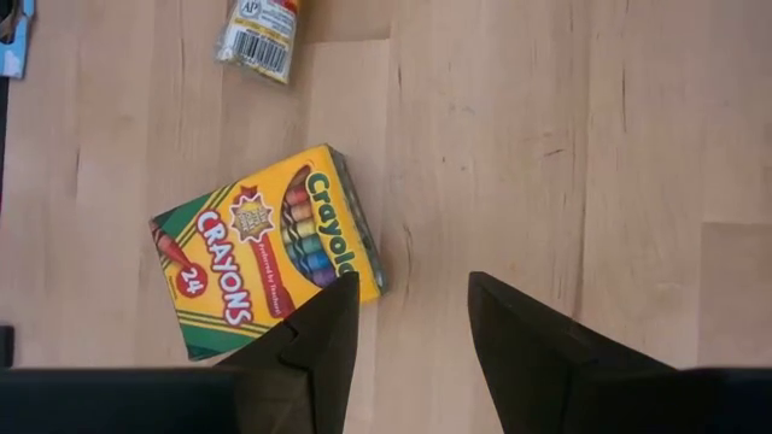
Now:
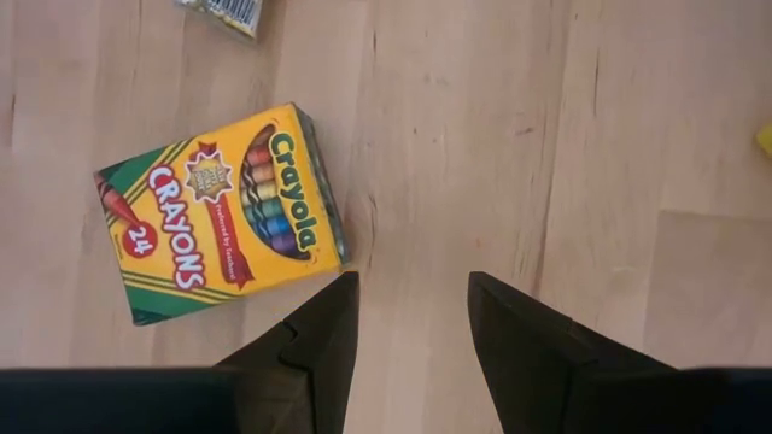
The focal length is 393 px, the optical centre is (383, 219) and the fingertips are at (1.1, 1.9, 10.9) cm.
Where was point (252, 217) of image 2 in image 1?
[293, 254]
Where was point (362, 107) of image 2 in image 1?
[391, 142]
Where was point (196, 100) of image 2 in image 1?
[235, 146]
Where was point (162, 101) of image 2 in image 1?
[205, 149]
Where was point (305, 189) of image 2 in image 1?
[342, 224]
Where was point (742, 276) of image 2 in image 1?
out of view
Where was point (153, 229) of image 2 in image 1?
[203, 270]
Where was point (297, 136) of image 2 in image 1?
[331, 175]
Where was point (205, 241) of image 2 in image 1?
[251, 279]
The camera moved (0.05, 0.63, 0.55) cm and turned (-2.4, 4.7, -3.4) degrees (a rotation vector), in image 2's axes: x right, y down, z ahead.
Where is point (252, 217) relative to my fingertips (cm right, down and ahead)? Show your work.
Same point in image 1: (293, 254)
Lens distortion: small
With the camera's turn undone = (293, 254) rotated by (2.4, -4.7, 3.4) degrees = (257, 232)
Disparity in y = 232 - 217 = 15 px
Pixels from centre = 232 - 219 = 13 px
Depth = (focal length · move down - pixels from centre · move ahead) / disparity = (393 · 0.63 - 13 · 0.55) / 15 = (247.59 - 7.15) / 15 = 240.44 / 15 = 16.0 cm
Right of the camera = (x - centre x) · depth / focal length = (252 - 383) · 16.0 / 393 = -5.3 cm
Down from the camera = (y - centre y) · depth / focal length = (217 - 219) · 16.0 / 393 = -0.1 cm
From the fingertips = (right, down, depth) - fingertips = (-5.3, -0.1, 16.0) - (1.1, 1.9, 10.9) = (-6.4, -2.0, 5.1) cm
Between the fingers? no
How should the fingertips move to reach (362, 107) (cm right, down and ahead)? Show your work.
Same point in image 1: (391, 142)
Lens distortion: small
With the camera's turn undone = (391, 142) rotated by (2.4, -4.7, 3.4) degrees = (364, 124)
Disparity in y = 124 - 107 = 17 px
Pixels from centre = 124 - 219 = -95 px
Depth = (focal length · move down - pixels from centre · move ahead) / disparity = (393 · 0.63 - (-95) · 0.55) / 17 = (247.59 - (-52.25)) / 17 = 299.84 / 17 = 17.6 cm
Right of the camera = (x - centre x) · depth / focal length = (362 - 383) · 17.6 / 393 = -0.9 cm
Down from the camera = (y - centre y) · depth / focal length = (107 - 219) · 17.6 / 393 = -5.0 cm
From the fingertips = (right, down, depth) - fingertips = (-0.9, -5.0, 17.6) - (1.1, 1.9, 10.9) = (-2.0, -6.9, 6.7) cm
Between the fingers? no
